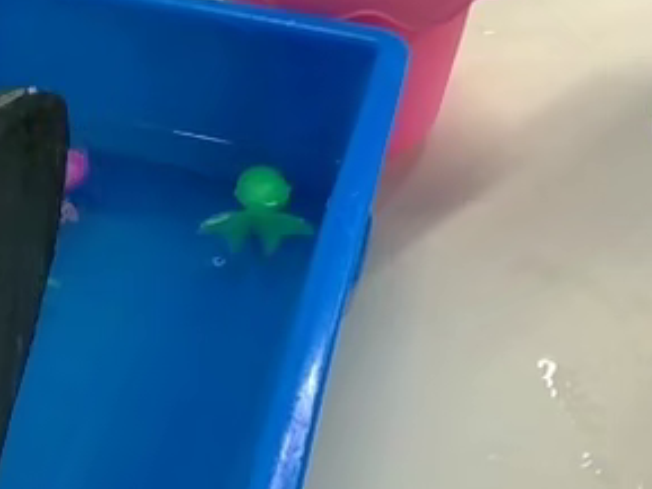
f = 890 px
farther object (the spot at pixel (289,235) | the spot at pixel (488,467)) - the spot at pixel (289,235)
the spot at pixel (488,467)–the spot at pixel (382,34) distance - 0.13 m
direct distance the spot at pixel (289,235)–the spot at pixel (16,294) - 0.21 m
lens-to-spot at pixel (362,57) distance - 0.27 m
